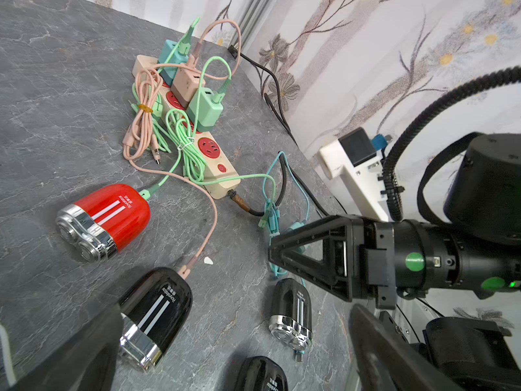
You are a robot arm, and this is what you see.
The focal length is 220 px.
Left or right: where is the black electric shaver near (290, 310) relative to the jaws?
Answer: right
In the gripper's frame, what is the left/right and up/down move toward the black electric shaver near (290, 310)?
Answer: right by 62 millimetres / down by 147 millimetres
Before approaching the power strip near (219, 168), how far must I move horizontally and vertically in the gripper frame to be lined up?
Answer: left by 28 millimetres / down by 27 millimetres
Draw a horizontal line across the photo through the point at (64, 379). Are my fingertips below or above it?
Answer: above
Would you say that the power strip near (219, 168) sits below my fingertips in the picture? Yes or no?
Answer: no
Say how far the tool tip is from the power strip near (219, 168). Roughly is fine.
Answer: 241 millimetres
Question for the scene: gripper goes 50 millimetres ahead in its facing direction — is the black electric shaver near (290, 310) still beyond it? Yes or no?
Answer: yes
